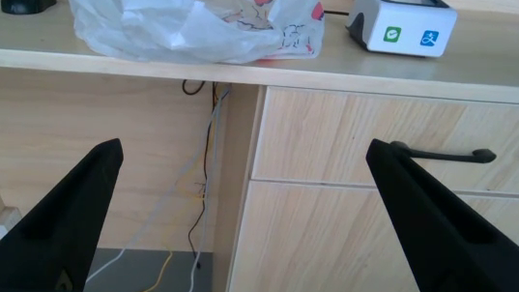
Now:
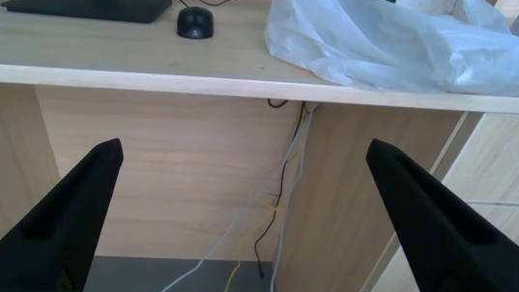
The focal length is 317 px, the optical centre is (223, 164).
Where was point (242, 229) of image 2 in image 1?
[174, 219]
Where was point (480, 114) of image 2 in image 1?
[265, 88]
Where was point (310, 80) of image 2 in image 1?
[80, 51]
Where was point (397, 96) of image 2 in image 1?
[160, 66]
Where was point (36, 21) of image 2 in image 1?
out of view
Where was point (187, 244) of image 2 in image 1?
[123, 233]
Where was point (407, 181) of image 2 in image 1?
on the gripper
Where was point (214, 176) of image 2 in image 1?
[137, 164]
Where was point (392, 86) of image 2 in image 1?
[144, 55]
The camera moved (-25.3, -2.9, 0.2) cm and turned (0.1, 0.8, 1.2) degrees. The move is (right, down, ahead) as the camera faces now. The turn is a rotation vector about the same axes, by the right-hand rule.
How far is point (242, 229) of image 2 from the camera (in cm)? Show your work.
Match in image 1: (174, 219)
Lens distortion: small
Corrected for the turn = (174, 219) rotated by (-0.1, -0.8, -1.2) degrees = (171, 221)
Shift in x = 171 − 242 = -71 px
Pixels from centre = 171 − 223 = -52 px
Depth = (focal length × move right − pixels from centre × move ahead) ÷ shift = (317 × (-25.3) − (-52) × 0.2) ÷ (-71) = (-8020.1 − (-10.4)) ÷ (-71) = -8009.7 ÷ (-71) = 112.8 cm
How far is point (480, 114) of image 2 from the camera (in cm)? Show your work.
Match in image 1: (265, 88)
Lens distortion: small
Corrected for the turn = (265, 88) rotated by (-0.1, -0.8, -1.2) degrees = (259, 88)
Shift in x = 259 − 480 = -221 px
Pixels from centre = 259 − 223 = 36 px
Depth = (focal length × move right − pixels from centre × move ahead) ÷ shift = (317 × (-25.3) − 36 × 0.2) ÷ (-221) = (-8020.1 − 7.2) ÷ (-221) = -8027.3 ÷ (-221) = 36.3 cm
